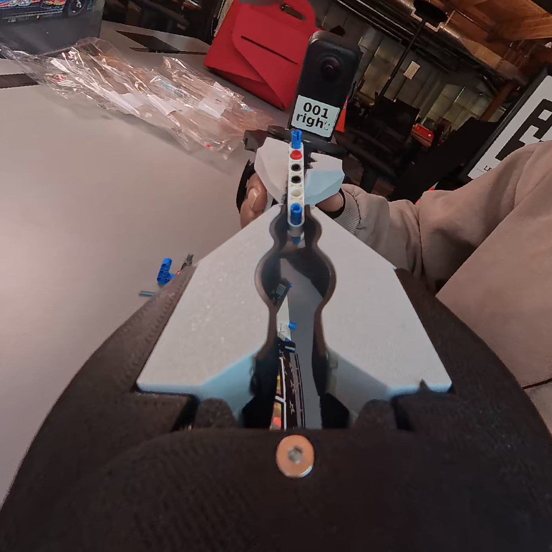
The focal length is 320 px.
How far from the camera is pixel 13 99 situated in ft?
1.347

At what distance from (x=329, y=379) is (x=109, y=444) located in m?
0.044

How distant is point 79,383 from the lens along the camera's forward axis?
7.1cm

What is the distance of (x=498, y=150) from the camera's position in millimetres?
700

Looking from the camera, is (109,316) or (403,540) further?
(109,316)

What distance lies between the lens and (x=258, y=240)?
0.108 meters

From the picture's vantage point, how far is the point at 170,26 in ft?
4.166

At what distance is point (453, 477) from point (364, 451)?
0.52 inches

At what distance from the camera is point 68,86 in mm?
477

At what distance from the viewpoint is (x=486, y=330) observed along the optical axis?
26.5 cm

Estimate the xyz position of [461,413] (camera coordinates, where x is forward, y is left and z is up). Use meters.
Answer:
(0.061, -0.035, -0.025)

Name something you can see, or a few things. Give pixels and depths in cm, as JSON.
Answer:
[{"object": "white Lego beam", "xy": [296, 183], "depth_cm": 14.0}, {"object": "red paper bag", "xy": [263, 55], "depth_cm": 88.0}, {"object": "grey table", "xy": [40, 207], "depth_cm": 29.7}]

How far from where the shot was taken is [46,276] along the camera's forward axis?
25.2 centimetres

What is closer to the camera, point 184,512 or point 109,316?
point 184,512

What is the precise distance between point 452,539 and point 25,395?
22.0cm

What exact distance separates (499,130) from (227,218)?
2.376 ft

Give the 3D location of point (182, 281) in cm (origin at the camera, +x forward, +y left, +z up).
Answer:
(9.4, 2.6, 0.0)
